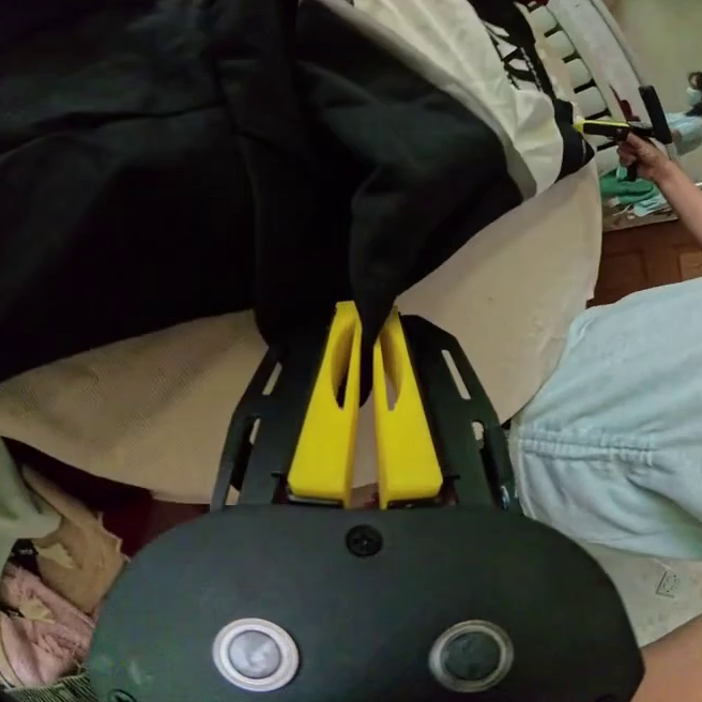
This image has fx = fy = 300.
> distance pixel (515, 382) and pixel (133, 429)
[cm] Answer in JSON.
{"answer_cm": 36.3}
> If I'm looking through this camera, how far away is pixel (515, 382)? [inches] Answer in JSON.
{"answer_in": 12.7}
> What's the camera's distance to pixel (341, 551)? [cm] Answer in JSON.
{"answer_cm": 4.9}
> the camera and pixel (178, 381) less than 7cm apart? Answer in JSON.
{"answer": false}
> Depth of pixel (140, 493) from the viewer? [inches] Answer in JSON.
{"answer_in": 5.9}
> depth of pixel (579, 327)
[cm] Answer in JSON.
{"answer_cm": 38.9}
